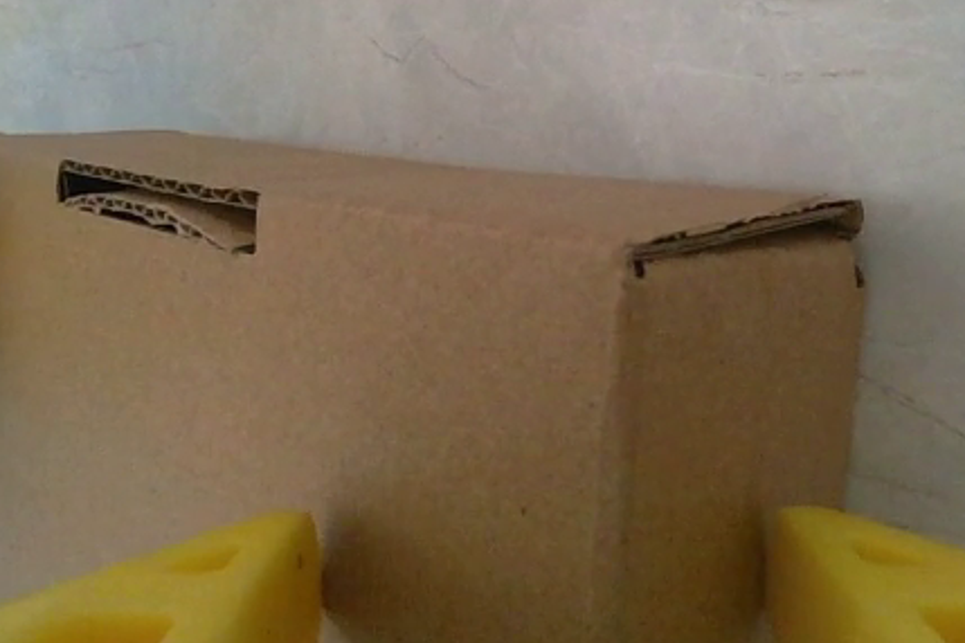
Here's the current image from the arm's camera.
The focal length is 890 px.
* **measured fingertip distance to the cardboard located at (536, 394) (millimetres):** 26
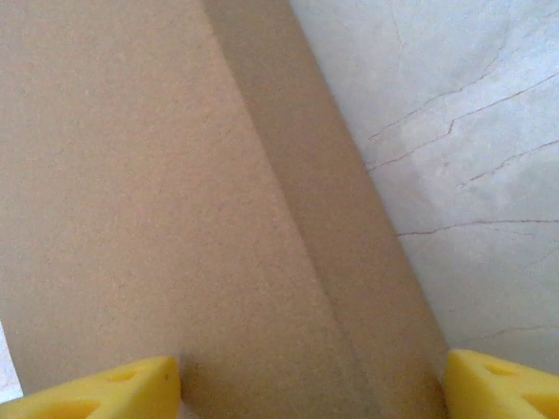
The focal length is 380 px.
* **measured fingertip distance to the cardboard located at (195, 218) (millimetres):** 47
